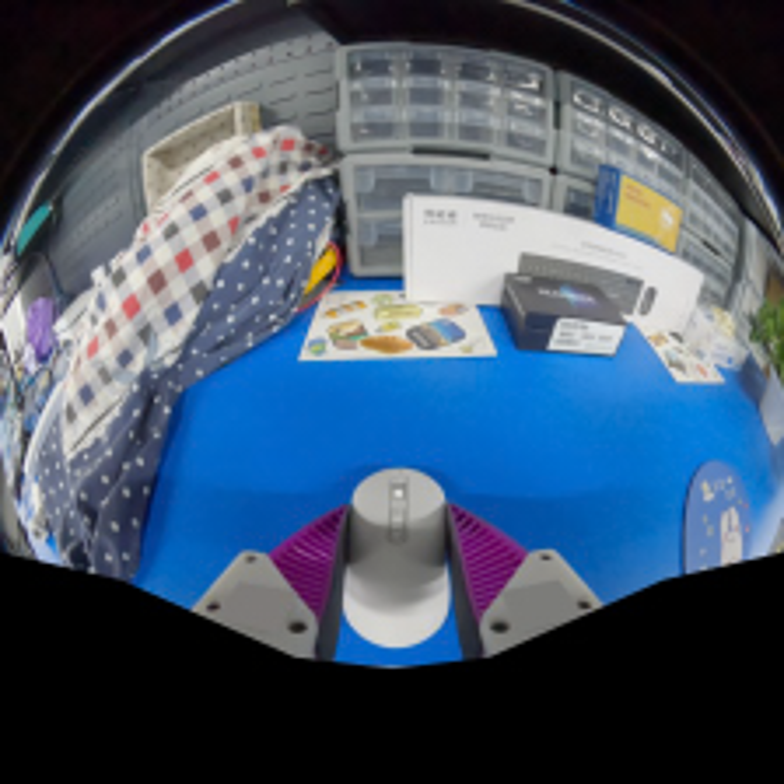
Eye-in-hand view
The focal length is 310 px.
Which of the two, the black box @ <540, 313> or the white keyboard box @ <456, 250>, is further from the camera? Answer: white keyboard box
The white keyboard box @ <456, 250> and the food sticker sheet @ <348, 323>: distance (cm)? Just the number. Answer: 15.7
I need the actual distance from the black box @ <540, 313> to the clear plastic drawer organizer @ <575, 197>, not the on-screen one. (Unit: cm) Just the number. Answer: 21.7
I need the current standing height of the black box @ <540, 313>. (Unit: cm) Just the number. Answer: 5.5
